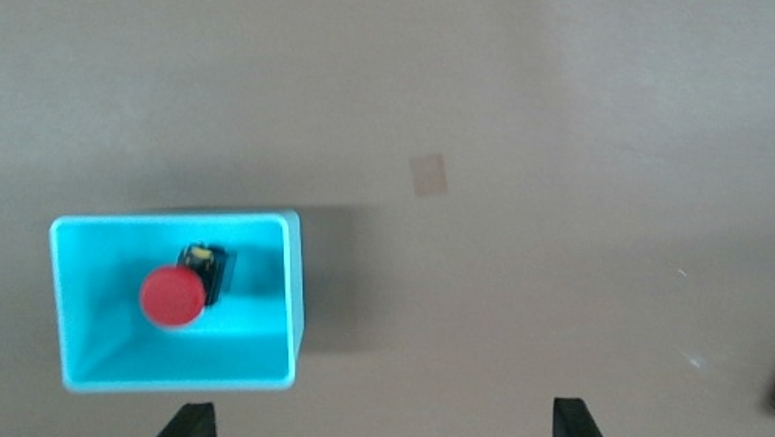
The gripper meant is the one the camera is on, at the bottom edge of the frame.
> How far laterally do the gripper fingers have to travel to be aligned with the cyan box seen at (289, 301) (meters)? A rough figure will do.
0.07m left
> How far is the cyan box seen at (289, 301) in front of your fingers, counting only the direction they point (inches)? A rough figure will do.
8in
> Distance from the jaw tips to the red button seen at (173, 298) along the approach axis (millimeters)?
191mm
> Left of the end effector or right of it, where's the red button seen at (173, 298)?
left
